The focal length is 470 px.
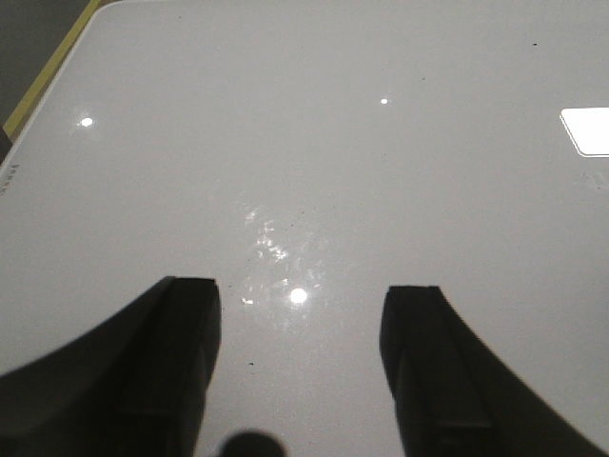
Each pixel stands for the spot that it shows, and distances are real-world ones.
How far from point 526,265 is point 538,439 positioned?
1.158 feet

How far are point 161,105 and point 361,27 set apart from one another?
0.989 ft

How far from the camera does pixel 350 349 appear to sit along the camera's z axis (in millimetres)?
348

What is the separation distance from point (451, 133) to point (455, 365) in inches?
17.67

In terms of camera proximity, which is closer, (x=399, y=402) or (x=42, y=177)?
(x=399, y=402)

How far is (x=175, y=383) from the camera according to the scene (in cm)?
8.2

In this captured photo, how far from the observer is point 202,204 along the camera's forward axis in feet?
1.49

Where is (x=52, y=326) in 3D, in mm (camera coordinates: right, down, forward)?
(-201, 95, 376)

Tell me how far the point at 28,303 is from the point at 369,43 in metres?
0.50

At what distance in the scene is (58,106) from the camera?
22.65 inches

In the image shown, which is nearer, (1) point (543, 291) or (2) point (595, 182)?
(1) point (543, 291)

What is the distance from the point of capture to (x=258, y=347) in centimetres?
35.4

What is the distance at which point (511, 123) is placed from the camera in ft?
1.67

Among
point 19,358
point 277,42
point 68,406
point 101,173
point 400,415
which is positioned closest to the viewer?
point 68,406

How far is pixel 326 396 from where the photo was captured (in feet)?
1.07

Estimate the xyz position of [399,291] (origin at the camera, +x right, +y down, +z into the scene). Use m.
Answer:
(0.022, 0.020, 0.111)

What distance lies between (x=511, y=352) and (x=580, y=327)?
59 millimetres

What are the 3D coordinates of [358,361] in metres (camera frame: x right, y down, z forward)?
(0.039, 0.112, 0.342)

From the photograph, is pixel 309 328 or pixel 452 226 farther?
pixel 452 226

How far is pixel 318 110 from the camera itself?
54.2 cm

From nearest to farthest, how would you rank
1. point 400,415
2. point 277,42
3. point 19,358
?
point 400,415 < point 19,358 < point 277,42

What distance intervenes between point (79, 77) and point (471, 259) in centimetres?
53.4

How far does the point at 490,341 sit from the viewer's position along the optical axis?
34.7cm
